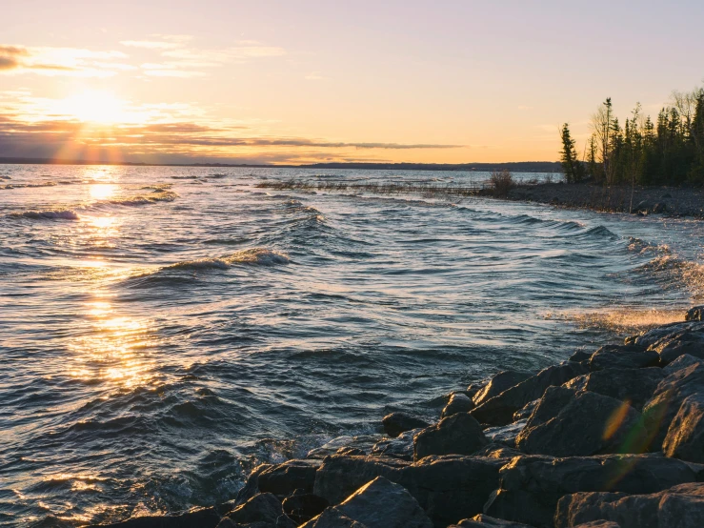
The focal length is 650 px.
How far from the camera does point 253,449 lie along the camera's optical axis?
7.25 m

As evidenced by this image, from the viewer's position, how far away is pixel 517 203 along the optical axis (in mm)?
62156

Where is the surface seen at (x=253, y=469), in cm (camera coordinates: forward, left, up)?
(669, 101, -212)

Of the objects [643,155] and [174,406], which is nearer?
[174,406]

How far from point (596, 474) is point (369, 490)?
1575 millimetres

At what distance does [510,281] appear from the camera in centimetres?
1859

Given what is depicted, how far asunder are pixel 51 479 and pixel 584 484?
4.99 metres

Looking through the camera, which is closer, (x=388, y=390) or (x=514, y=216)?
(x=388, y=390)

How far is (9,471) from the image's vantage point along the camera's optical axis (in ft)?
21.6

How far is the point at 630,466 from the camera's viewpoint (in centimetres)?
444

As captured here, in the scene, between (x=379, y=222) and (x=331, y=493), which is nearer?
(x=331, y=493)

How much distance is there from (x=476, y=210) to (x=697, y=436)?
47.0 meters

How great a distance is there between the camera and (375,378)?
9.77m

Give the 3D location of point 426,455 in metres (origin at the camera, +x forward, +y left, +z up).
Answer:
(5.95, -0.68, -1.75)

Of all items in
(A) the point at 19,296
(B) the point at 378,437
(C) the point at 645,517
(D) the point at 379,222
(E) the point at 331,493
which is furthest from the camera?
(D) the point at 379,222

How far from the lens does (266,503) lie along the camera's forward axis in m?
5.09

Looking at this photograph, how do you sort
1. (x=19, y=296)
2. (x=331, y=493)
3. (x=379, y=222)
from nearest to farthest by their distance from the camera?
1. (x=331, y=493)
2. (x=19, y=296)
3. (x=379, y=222)

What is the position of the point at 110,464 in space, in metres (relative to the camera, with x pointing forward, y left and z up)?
(6.76, 2.53, -2.09)

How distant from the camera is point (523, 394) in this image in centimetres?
767

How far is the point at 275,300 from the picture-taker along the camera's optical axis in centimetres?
1557

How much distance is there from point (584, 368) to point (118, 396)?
237 inches

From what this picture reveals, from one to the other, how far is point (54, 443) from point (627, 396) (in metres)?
6.14

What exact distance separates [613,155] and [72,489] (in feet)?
261
